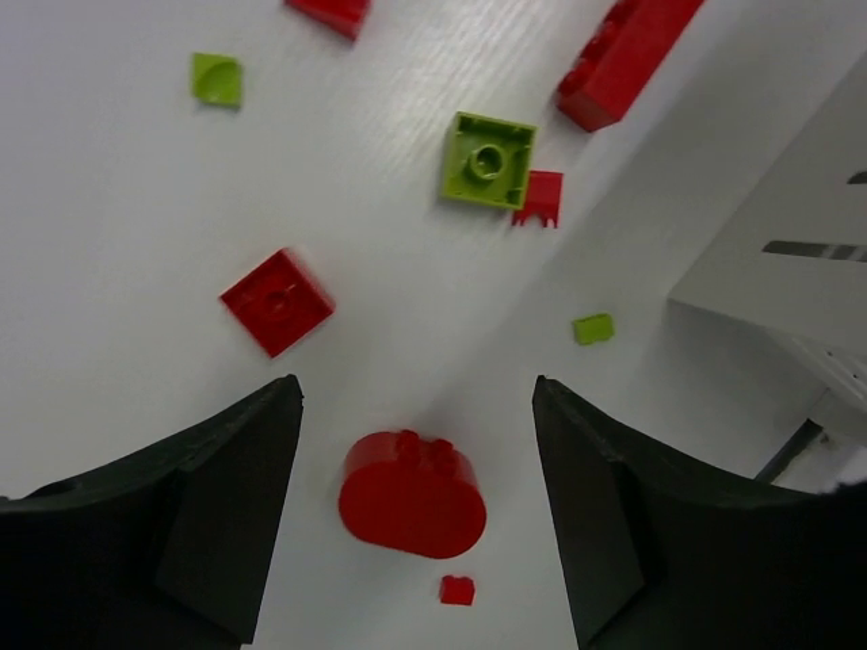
<question>how much left or right till im lined up with the lime square
Roughly is fine. Tell me briefly.</question>
<answer>Maybe 3 centimeters to the right.</answer>
<question>Robot, is the red rounded brick under 4 centimeters from your finger tips? (Y/N)</question>
<answer>N</answer>
<question>How far ahead of the fingertips, in the direction they point, is the lime square? Roughly is fine. Tell me briefly.</question>
<answer>Approx. 10 centimeters.</answer>
